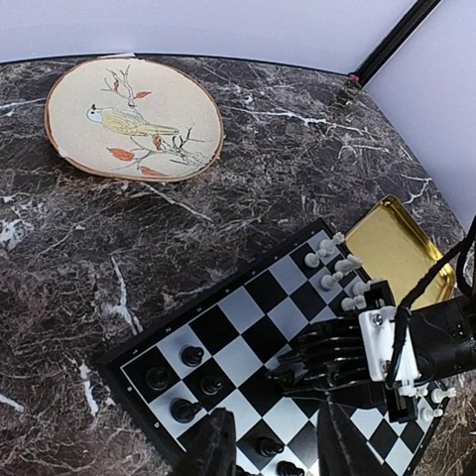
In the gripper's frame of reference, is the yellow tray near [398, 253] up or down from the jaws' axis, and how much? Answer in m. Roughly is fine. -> 0.11 meters down
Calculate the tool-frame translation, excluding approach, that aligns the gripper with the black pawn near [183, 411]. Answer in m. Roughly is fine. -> 0.06 meters left, 0.11 meters down
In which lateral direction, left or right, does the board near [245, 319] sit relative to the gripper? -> left
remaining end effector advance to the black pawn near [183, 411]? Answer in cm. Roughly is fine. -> about 8 centimeters
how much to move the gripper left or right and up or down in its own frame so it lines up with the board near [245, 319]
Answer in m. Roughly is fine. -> 0.02 meters left, 0.09 meters down
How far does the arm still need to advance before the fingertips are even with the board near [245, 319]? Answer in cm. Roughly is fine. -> about 17 centimeters
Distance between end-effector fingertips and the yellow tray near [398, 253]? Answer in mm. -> about 403 millimeters
